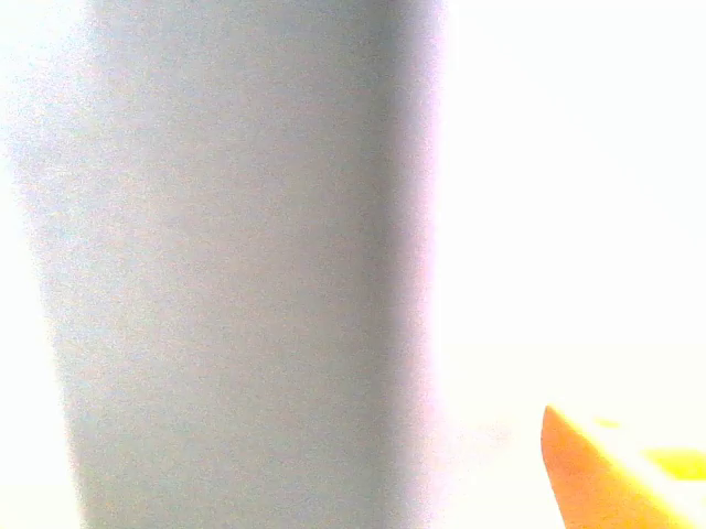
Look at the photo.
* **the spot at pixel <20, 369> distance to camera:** 8.0 centimetres
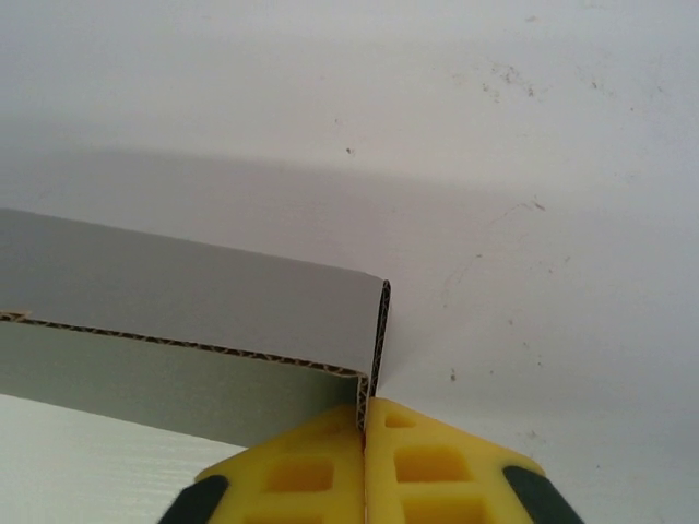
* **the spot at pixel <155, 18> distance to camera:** 26.5 centimetres
